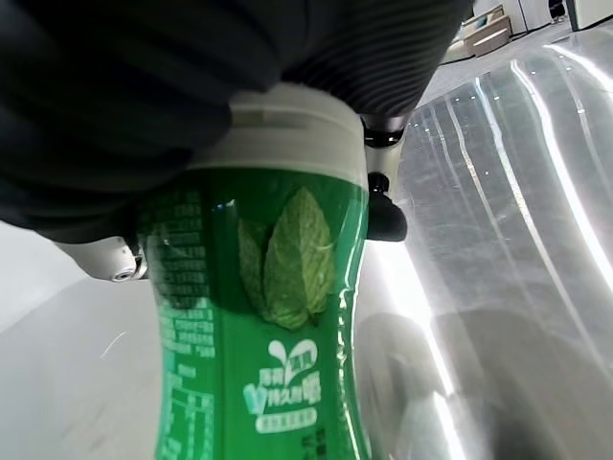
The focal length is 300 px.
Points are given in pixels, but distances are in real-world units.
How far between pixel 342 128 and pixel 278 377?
0.195 feet

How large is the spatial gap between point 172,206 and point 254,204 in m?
0.018

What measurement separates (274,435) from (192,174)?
0.191 feet

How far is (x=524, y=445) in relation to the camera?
0.300ft

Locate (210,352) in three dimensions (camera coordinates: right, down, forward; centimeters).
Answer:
(-1.8, 2.3, 6.6)

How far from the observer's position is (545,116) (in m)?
0.183

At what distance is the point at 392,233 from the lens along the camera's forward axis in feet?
0.346

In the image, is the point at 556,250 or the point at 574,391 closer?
the point at 574,391

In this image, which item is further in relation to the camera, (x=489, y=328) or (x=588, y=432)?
(x=489, y=328)

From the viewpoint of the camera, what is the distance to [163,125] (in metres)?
0.056

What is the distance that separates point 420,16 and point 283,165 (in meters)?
0.040

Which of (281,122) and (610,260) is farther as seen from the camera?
(610,260)

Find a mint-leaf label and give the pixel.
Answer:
[277,316]

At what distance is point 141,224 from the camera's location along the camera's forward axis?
6.9 centimetres

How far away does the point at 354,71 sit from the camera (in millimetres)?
74

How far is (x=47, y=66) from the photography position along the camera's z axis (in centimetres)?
4.4

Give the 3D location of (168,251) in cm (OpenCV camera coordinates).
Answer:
(-2.7, 0.1, 6.6)

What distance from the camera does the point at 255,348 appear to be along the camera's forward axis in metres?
0.065
